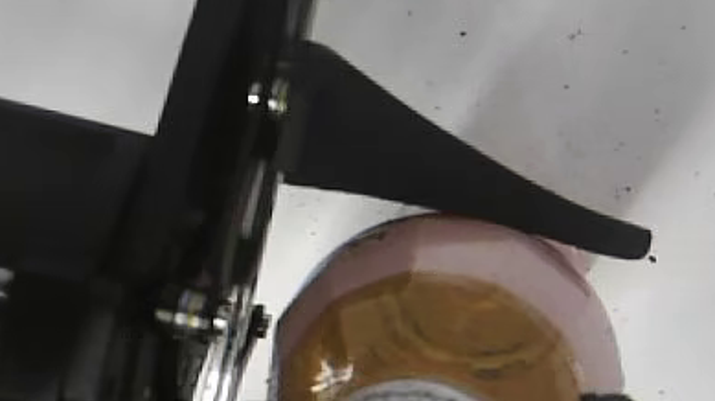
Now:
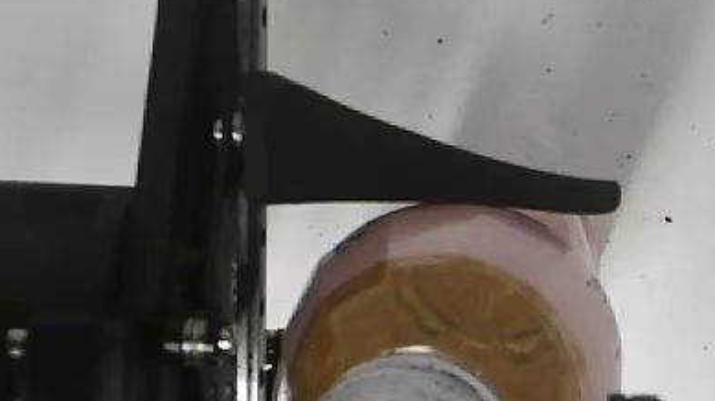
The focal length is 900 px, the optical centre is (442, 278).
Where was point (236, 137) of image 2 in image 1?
[273, 105]
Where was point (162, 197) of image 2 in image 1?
[182, 154]
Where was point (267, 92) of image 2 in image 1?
[315, 66]
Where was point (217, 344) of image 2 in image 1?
[213, 322]
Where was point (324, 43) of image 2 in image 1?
[343, 9]
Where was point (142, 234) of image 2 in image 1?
[153, 189]
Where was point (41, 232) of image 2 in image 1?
[43, 166]
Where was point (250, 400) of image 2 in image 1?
[225, 379]
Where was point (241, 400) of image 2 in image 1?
[214, 376]
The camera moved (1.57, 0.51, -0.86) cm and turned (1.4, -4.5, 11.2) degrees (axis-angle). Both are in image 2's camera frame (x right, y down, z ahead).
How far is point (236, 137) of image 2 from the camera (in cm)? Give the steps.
Same point in image 1: (273, 105)
Lens distortion: small
Without the rotation = (273, 105) rotated by (-1.4, 4.5, -11.2) degrees = (318, 158)
Disparity in x = 318 - 236 = 82 px
Pixels from centre = 318 - 442 = -124 px
Depth = (focal length · move right - pixels from centre · move ahead) / disparity = (900 · 1.57 - (-124) · (-0.86)) / 82 = (1413 - 106.64) / 82 = 1306.36 / 82 = 15.9 cm
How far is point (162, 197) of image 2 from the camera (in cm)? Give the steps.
Same point in image 1: (182, 154)
Lens distortion: small
Without the rotation = (182, 154) rotated by (-1.4, 4.5, -11.2) degrees = (241, 223)
Disparity in x = 241 - 162 = 79 px
Pixels from centre = 241 - 442 = -201 px
Depth = (focal length · move right - pixels from centre · move ahead) / disparity = (900 · 1.57 - (-201) · (-0.86)) / 79 = (1413 - 172.86) / 79 = 1240.14 / 79 = 15.7 cm
